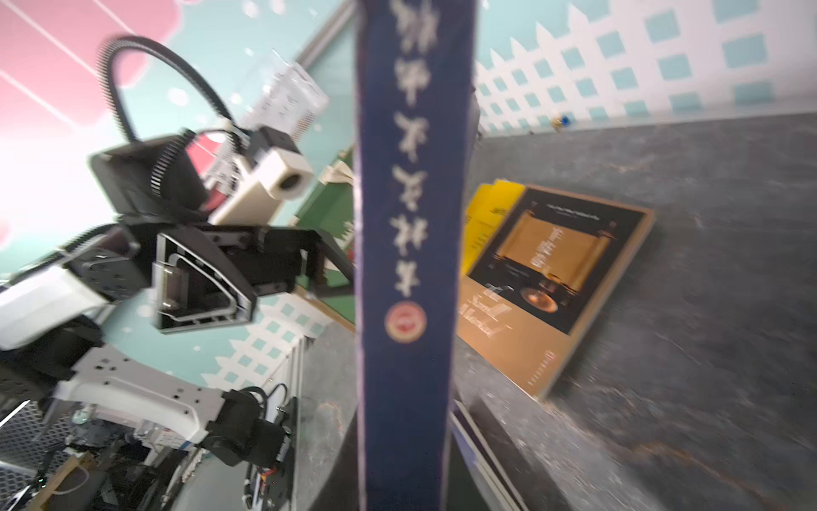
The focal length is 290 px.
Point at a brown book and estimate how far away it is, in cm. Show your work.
Location: (549, 268)
Edge pixels: (489, 361), (592, 196)
Span in pixels = √((592 - 489)² + (361 - 196)²) = 195 px
Actual span ≈ 20.8 cm
Depth = focal length · actual span / span in pixels = 290 · 20.8 / 195 = 30.9 cm
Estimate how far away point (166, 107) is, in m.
0.610
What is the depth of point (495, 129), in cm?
72.8
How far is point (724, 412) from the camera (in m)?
0.186
